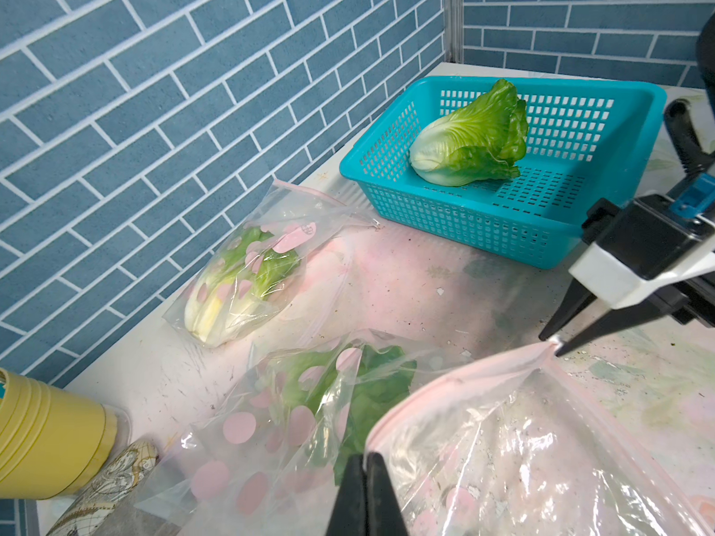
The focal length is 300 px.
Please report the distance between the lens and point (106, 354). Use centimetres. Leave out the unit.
52.4
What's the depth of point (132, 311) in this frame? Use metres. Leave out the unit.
0.535
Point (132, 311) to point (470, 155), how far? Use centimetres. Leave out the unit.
61.2
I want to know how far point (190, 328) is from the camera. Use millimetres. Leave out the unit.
428
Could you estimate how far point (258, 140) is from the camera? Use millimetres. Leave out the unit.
573
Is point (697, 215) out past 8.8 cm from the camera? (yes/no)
Yes
